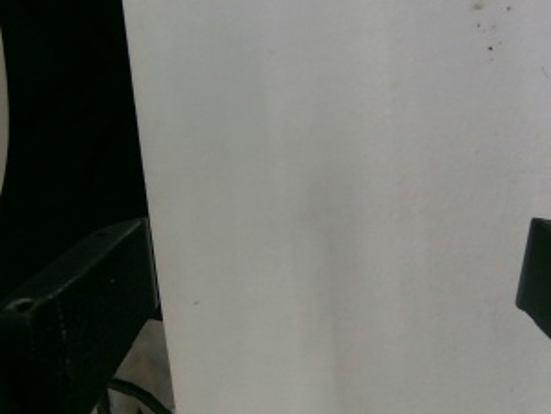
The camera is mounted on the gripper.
How far off is the point at (531, 154) from whoever took this picture?
Answer: Around 0.191 meters.
distance camera the point at (442, 281)
Answer: Roughly 0.197 meters.
does the camera sit more than 0.3 meters from the point at (394, 310)
Answer: No.
Let me know the depth of the point at (216, 376).
Answer: I'd say 0.213 meters.
does the camera sit more than 0.4 meters from the point at (198, 165)
Answer: No.
Where along the depth axis is the point at (189, 281), counting from the camera?
Answer: 0.215 meters from the camera.
In this picture, how far from the camera is the point at (237, 347)?
Answer: Looks like 0.212 meters.
Measure how far the point at (237, 347) and the point at (394, 310) are from each other.
Answer: Best guess: 0.085 meters.
